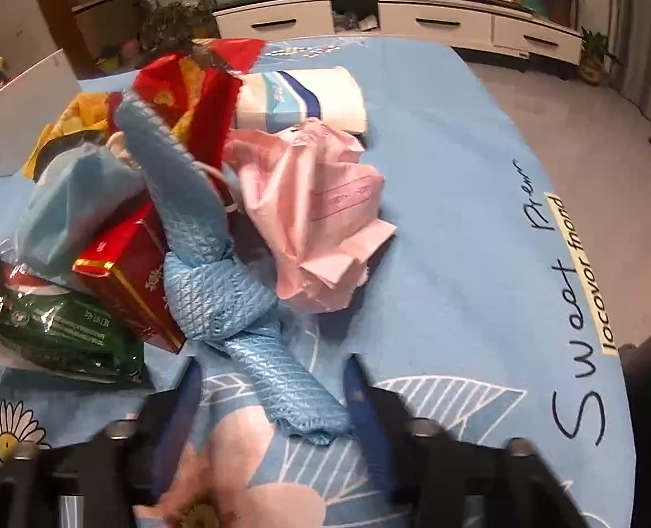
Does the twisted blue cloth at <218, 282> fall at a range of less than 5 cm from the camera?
no

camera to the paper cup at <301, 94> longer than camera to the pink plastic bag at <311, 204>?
yes

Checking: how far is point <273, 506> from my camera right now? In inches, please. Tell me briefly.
The distance between the lens and point <273, 506> is 4 in.

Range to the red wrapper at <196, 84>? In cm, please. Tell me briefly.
The estimated depth of the red wrapper at <196, 84> from the camera is 12 cm.

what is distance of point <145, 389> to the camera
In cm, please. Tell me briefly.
Point <145, 389> has a depth from the camera of 12 cm.

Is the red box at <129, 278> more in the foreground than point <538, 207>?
yes

